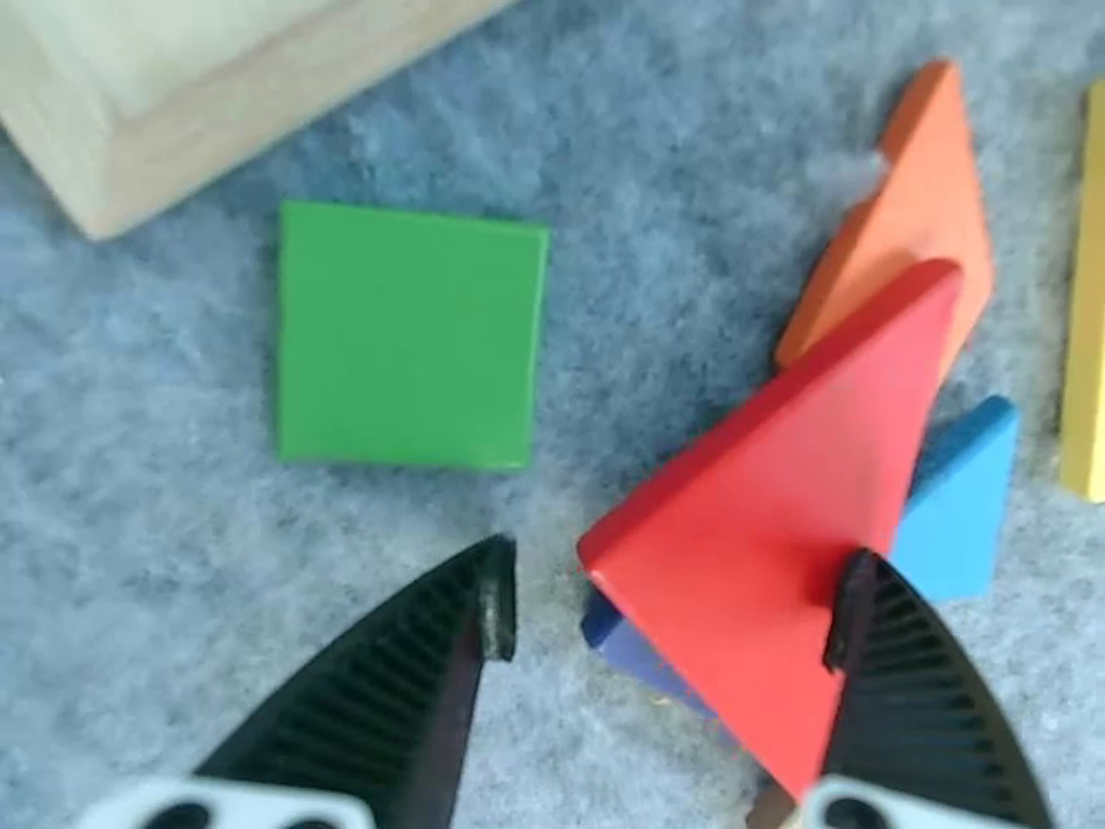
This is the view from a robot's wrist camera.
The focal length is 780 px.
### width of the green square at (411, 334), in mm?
34 millimeters

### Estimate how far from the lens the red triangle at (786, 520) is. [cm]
10.9 centimeters

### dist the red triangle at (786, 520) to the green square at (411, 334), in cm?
5.8 centimeters

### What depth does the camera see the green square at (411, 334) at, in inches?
4.1 inches

